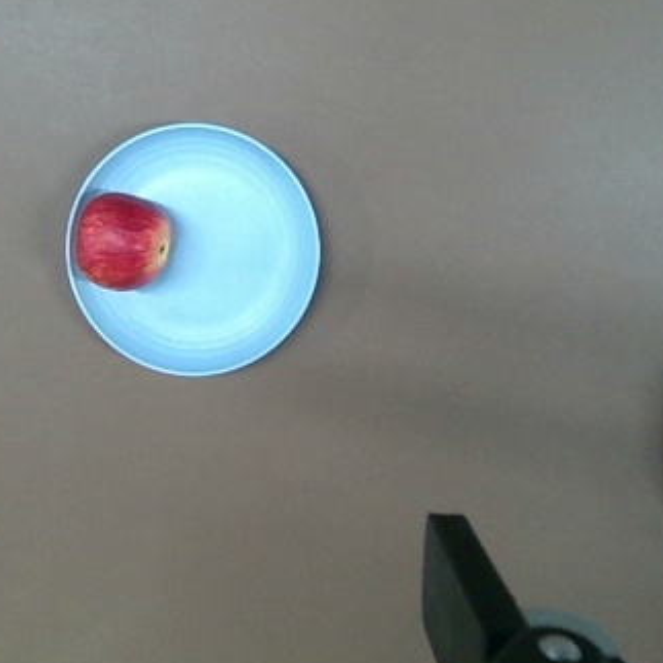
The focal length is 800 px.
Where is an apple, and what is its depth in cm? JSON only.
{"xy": [124, 241], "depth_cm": 57.3}
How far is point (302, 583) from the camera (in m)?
0.68
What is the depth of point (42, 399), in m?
0.67
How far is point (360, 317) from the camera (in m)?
0.65
